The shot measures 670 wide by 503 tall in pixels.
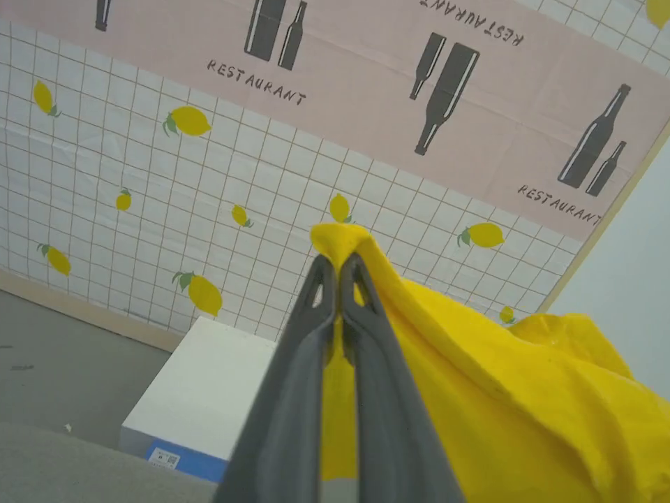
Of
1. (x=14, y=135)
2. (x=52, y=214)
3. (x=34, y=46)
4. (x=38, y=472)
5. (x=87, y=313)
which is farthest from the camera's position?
(x=87, y=313)

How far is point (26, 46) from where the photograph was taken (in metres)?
0.545

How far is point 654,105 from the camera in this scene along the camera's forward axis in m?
0.560

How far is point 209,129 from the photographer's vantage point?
598 millimetres

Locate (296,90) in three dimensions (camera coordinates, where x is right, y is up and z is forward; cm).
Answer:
(-6.5, 27.4, 56.7)

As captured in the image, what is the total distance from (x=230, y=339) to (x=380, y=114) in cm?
55.8

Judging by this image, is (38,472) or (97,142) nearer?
(38,472)

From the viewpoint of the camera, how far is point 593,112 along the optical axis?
56.9 centimetres

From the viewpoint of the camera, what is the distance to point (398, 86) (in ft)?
1.842

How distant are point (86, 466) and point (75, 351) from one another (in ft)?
1.950

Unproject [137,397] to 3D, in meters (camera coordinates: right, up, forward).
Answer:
(-0.417, -0.310, 0.708)

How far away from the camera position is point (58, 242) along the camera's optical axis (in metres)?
0.709

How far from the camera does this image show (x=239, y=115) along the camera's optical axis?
58.7 cm

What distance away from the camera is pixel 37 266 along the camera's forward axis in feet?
2.425

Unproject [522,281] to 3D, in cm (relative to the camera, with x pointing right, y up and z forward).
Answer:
(38.1, -6.1, 70.3)

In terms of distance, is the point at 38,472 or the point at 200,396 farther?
the point at 200,396

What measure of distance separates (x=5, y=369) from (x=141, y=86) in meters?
0.625

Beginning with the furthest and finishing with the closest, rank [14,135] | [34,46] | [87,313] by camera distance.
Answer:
[87,313]
[14,135]
[34,46]

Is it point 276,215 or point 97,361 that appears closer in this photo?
point 276,215

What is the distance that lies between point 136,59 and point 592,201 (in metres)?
0.855

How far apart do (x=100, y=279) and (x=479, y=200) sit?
82.1 cm

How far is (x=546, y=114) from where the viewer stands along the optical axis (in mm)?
572

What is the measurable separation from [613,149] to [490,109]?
23.5 cm
